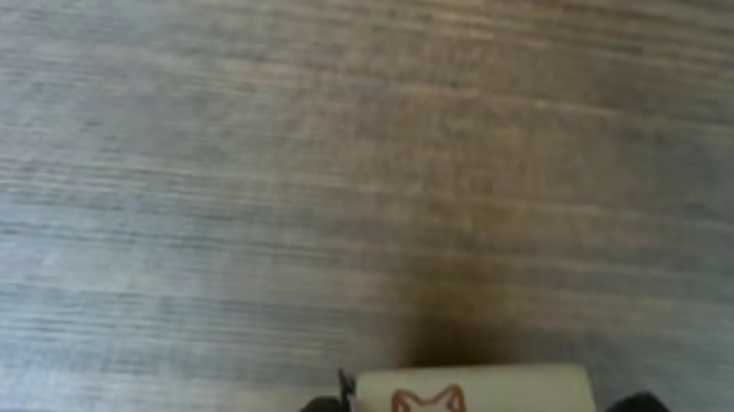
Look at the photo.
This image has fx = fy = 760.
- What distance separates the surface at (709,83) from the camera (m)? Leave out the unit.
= 0.103
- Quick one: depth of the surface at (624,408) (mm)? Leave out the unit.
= 89
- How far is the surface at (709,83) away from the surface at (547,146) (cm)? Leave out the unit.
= 2.5
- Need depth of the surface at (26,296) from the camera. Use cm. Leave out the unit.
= 12.0
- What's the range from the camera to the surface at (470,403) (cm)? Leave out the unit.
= 9.4
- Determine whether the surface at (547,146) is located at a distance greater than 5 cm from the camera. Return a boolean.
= true
